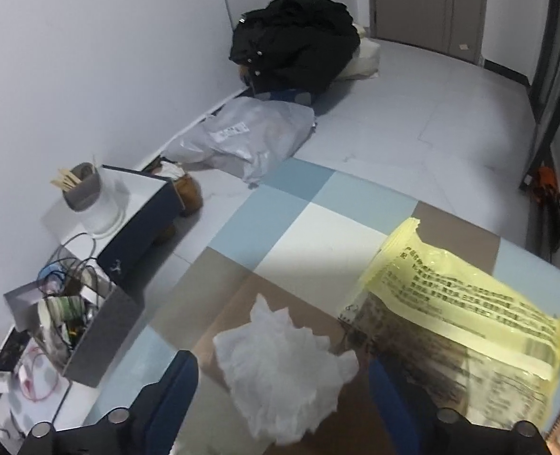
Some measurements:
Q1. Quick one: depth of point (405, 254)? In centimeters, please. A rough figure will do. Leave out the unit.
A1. 15

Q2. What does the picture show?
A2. A gripper is over a checkered surface with a crumpled white tissue and a yellow, partly see-through wrapper on it.

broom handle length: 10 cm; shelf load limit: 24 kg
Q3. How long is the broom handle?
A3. The broom handle is 10 cm long.

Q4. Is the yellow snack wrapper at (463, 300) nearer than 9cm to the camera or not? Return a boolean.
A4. false

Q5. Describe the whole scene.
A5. A crumpled white tissue and a yellow, partly clear wrapper lie on a surface patterned with blue, brown and white squares, with dark gripper fingers at the bottom edge. To the left are a white cup holding sticks and an open box of cables and small items. Behind them, a grey plastic bag and a black bundle sit on a pale floor by a white wall.

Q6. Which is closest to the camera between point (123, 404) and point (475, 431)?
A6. point (475, 431)

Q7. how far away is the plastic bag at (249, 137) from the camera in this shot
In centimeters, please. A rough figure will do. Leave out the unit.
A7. 80

